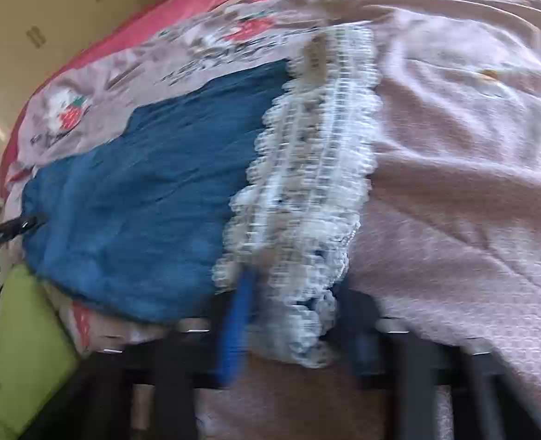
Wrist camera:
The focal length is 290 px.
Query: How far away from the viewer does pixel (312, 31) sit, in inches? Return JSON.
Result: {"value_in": 10.6}
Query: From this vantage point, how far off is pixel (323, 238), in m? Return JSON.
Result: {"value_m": 0.108}
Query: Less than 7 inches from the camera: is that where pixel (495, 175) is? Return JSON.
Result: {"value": true}
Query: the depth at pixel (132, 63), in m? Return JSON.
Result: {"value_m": 0.583}
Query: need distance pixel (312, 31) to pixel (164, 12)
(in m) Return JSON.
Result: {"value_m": 0.767}
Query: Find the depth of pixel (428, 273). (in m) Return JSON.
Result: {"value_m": 0.095}
